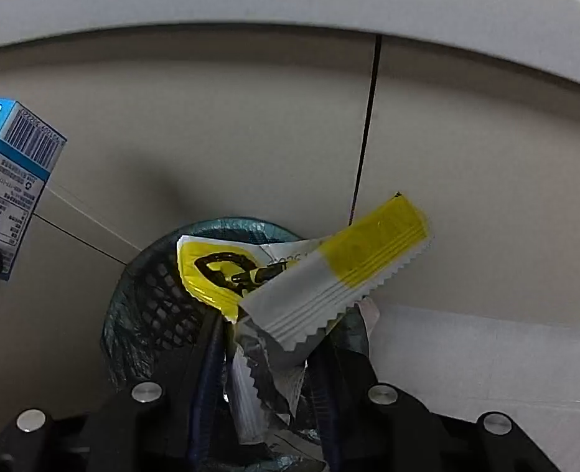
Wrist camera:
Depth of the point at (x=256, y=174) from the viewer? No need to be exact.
12 inches.
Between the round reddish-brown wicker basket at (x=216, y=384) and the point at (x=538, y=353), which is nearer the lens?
Not in frame.
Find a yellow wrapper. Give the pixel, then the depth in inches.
(x=309, y=276), 4 inches
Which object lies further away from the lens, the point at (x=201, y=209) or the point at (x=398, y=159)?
The point at (x=201, y=209).
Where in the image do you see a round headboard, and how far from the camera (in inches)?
No round headboard in view.
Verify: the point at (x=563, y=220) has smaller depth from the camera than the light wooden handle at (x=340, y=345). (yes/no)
Not found.
